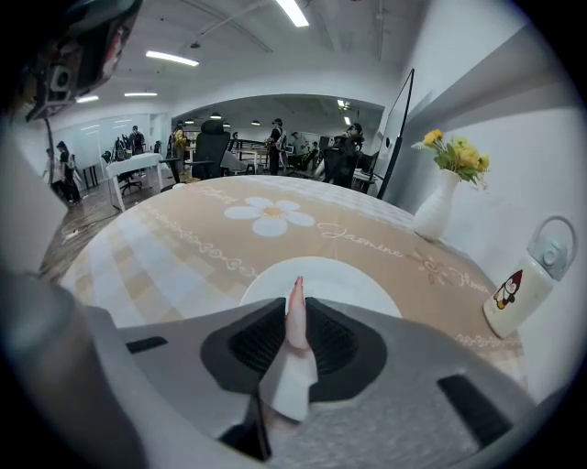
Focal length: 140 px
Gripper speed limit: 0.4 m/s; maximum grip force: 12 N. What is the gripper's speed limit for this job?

The gripper's speed limit is 0.4 m/s.

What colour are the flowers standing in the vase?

Mostly yellow, with green leaves

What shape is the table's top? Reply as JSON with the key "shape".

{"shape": "round"}

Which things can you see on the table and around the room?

I can see a plate, a vase of flowers, a bottle with a handle, a patterned tablecloth, office chairs, desks, ceiling lights and several people.

Estimate depth: the spot at pixel x=167, y=201. Measure in cm.

26.4

